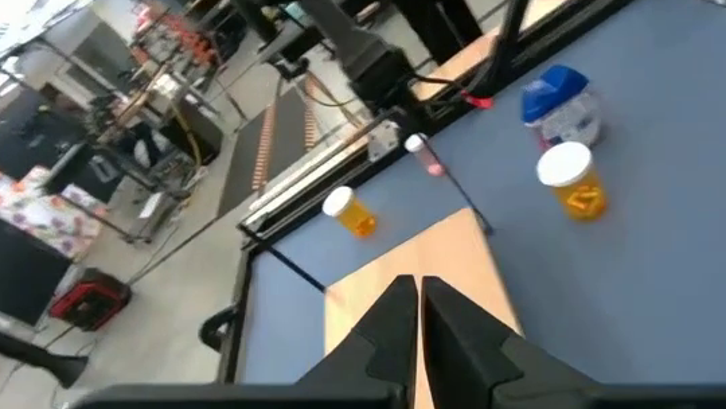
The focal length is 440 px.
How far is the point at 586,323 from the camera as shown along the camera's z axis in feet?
1.17

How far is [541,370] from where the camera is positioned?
0.06 m

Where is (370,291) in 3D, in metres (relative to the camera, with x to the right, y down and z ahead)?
(0.008, 0.095, 0.475)

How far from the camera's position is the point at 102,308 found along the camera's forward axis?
155.77 inches

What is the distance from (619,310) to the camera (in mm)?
347

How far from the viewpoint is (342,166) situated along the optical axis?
0.78 meters

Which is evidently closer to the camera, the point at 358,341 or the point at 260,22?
the point at 358,341

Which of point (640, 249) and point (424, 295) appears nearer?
point (424, 295)

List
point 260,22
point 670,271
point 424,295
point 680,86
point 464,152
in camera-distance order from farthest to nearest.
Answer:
point 260,22, point 464,152, point 680,86, point 670,271, point 424,295

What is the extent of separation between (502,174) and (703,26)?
28.1cm

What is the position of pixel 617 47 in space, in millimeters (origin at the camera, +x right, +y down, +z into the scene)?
(333, -205, 559)

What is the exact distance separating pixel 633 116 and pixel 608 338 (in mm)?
261

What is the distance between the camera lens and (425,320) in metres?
0.09

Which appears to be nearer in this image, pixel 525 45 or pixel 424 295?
pixel 424 295

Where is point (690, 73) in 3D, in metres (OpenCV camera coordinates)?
(0.354, -0.142, 0.458)

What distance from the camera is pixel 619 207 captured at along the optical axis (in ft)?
1.33

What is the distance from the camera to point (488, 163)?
57.1 centimetres

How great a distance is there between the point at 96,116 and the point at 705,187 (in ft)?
16.37

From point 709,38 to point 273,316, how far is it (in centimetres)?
66.1

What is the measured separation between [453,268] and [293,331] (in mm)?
288

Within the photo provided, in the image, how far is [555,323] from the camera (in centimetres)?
37.4

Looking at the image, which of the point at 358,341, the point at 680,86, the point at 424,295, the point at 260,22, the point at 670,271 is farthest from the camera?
the point at 260,22

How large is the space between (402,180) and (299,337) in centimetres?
27.5
